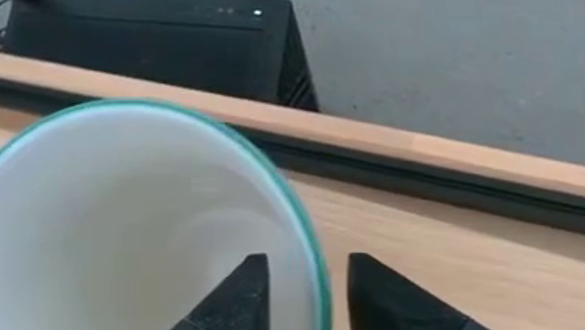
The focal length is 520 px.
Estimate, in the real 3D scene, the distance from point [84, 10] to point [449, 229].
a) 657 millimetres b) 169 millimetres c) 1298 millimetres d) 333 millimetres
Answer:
a
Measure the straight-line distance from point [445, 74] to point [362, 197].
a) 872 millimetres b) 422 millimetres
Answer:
a
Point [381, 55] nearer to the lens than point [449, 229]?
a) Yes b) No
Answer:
b
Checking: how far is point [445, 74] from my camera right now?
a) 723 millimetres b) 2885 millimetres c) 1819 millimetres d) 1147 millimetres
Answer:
d
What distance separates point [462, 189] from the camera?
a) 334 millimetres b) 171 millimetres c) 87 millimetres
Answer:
a
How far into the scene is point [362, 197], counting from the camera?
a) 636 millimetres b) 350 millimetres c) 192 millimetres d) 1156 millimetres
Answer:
b
